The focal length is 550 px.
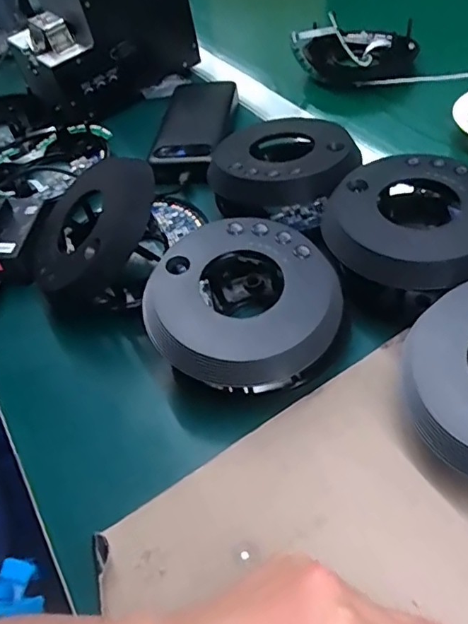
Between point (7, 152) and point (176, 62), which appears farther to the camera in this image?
point (176, 62)

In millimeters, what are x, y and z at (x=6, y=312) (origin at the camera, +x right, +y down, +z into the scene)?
(-184, -1, 447)

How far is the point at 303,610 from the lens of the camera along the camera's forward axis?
216mm

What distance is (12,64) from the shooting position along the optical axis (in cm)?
72.3

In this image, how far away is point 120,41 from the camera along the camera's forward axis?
578 millimetres

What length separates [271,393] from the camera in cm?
35.3

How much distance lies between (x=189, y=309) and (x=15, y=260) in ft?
0.60

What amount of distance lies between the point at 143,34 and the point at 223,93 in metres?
0.11

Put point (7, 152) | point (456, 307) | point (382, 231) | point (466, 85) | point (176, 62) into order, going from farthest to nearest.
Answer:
point (176, 62) > point (7, 152) > point (466, 85) > point (382, 231) > point (456, 307)

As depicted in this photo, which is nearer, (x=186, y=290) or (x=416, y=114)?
(x=186, y=290)

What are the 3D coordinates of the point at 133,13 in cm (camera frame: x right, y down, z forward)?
(-10.5, -31.5, 56.3)

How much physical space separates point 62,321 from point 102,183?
0.11 m

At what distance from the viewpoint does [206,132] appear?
0.52 metres

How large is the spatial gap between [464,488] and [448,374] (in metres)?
0.07

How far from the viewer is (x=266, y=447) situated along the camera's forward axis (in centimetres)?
34.4

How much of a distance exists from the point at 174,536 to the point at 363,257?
0.666ft

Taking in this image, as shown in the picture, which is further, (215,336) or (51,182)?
(51,182)

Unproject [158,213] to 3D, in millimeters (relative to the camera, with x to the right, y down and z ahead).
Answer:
(-67, -87, 480)

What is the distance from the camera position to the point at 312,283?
351 mm

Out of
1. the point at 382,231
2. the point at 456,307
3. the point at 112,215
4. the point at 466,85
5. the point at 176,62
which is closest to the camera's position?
the point at 456,307

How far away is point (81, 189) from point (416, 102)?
0.36 m

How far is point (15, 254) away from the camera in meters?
0.45

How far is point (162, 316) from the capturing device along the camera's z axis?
354 mm
